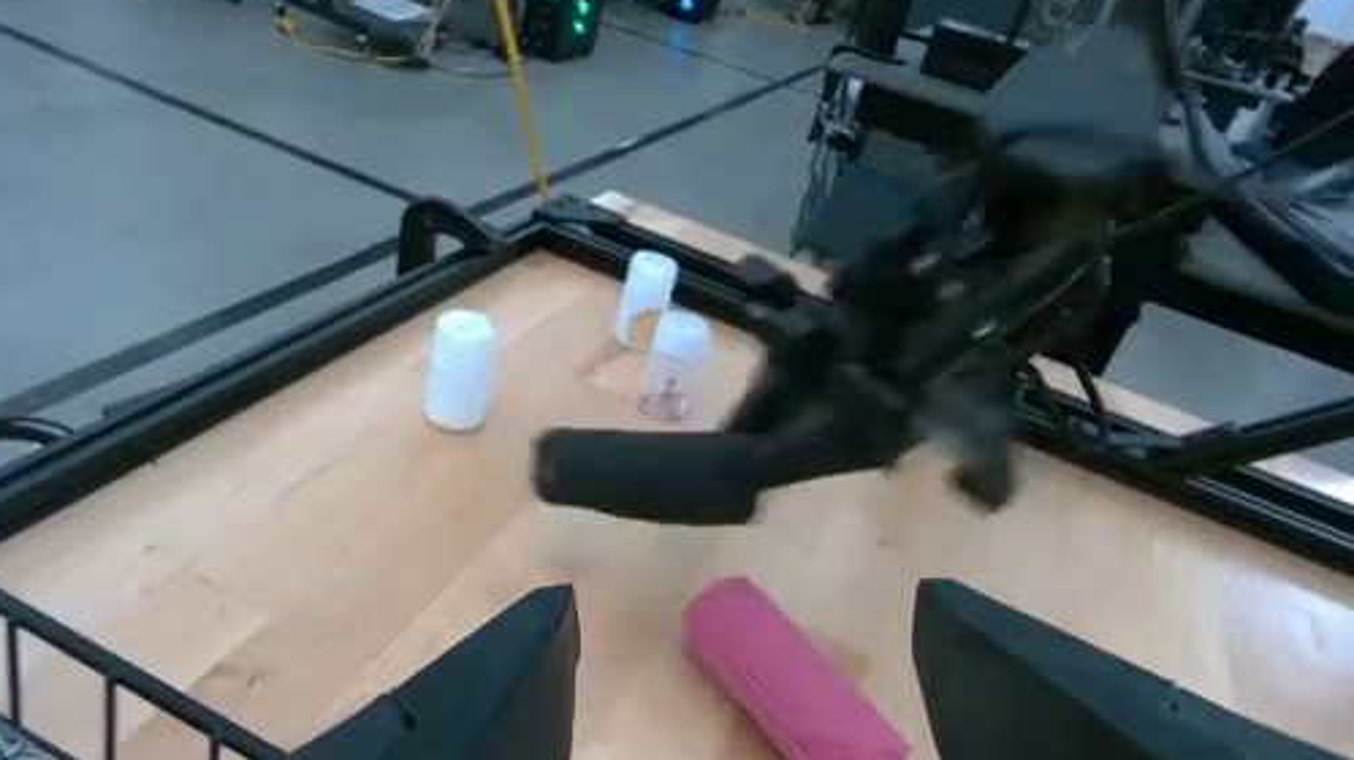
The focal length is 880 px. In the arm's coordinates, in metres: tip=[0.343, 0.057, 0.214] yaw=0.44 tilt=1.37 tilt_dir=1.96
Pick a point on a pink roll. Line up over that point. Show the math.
Pink roll: at (837, 742)
Where the gripper would land: below the picture
Error right in the picture ≈ 0.102 m
Error up in the picture ≈ 0.146 m
Picture right, in the arm's axes = (cos(yaw), sin(yaw)) = (cos(0.44), sin(0.44)) = (0.905, 0.426)
Picture up, in the arm's axes = (-sin(yaw), cos(yaw)) = (-0.426, 0.905)
Move = error right × picture right + error up × picture up = 0.102 × (0.905, 0.426) + 0.146 × (-0.426, 0.905) = (0.030, 0.176) m
Target = tip + move = (0.343, 0.057) + (0.030, 0.176) = (0.373, 0.233) m
Length of the move = √(0.030² + 0.176²) = 0.179 m
Lined up before the move (within 0.02 m)? 0.179 ≥ 0.02, so no
